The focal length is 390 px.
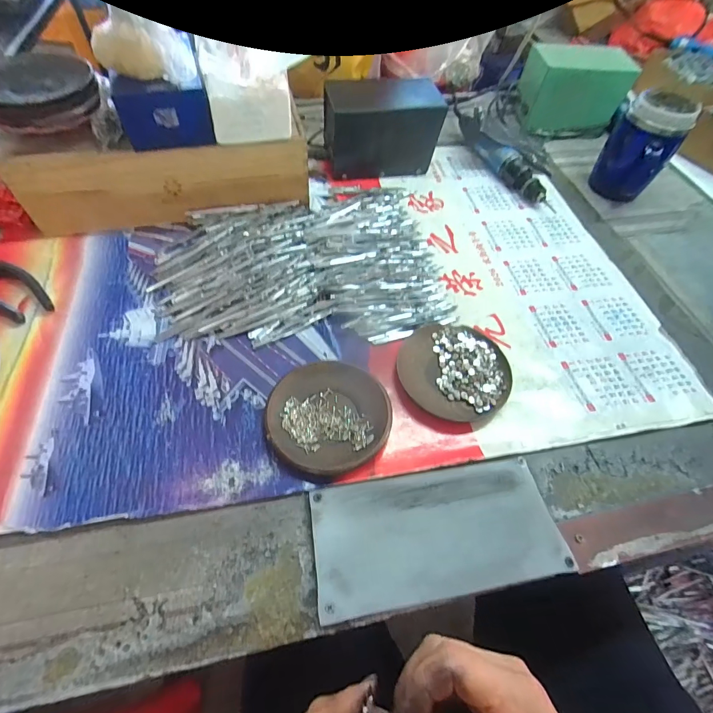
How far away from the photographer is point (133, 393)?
379 millimetres

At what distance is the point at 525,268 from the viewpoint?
515mm

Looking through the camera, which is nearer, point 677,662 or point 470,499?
point 470,499

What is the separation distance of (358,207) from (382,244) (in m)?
0.091

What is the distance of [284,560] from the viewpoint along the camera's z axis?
304 millimetres

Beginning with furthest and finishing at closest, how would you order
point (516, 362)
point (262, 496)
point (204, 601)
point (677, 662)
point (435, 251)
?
point (677, 662) > point (435, 251) > point (516, 362) > point (262, 496) > point (204, 601)

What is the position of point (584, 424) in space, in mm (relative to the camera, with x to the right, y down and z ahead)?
(225, 67, 382)

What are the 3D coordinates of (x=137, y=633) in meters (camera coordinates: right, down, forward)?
(-0.154, 0.195, 0.273)

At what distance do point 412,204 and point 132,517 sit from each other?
20.26 inches

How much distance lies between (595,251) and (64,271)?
689 millimetres

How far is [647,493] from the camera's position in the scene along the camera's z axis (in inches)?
13.62

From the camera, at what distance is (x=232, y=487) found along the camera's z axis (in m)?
0.331

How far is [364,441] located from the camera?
351 mm

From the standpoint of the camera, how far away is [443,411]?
0.381 m

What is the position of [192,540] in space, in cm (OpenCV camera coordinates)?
(-13.0, 14.6, 30.7)

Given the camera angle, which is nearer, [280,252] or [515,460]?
[515,460]

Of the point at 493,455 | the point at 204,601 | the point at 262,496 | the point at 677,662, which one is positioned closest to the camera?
the point at 204,601

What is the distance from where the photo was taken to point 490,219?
0.572 meters

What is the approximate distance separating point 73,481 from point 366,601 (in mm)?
260

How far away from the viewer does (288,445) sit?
1.124 ft

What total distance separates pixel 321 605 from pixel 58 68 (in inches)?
25.11

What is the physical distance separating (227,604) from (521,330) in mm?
395

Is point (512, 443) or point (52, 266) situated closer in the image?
point (512, 443)
